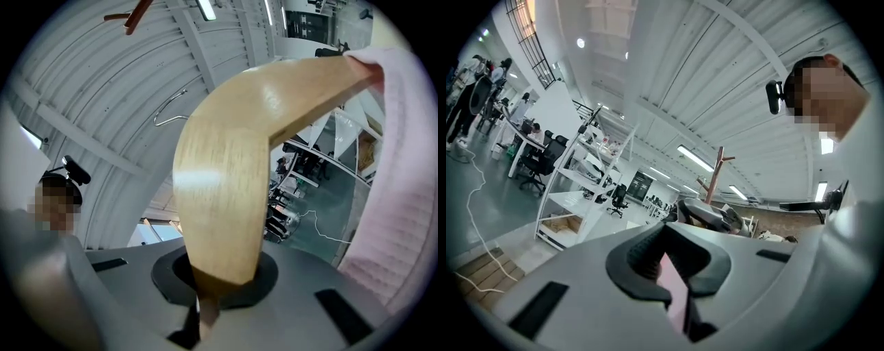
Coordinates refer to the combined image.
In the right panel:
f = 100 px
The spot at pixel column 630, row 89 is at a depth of 1.452 m.
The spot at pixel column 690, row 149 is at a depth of 2.858 m.
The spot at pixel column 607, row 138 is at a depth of 1.162 m.
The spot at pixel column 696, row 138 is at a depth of 2.216 m.
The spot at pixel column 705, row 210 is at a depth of 0.163 m.
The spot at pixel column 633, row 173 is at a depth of 4.892 m.
